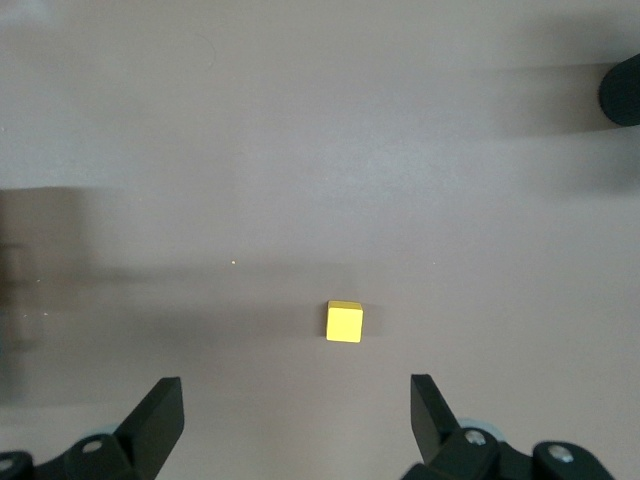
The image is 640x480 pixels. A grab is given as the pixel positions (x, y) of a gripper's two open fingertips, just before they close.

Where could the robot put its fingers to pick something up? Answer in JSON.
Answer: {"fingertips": [[320, 318], [366, 320]]}

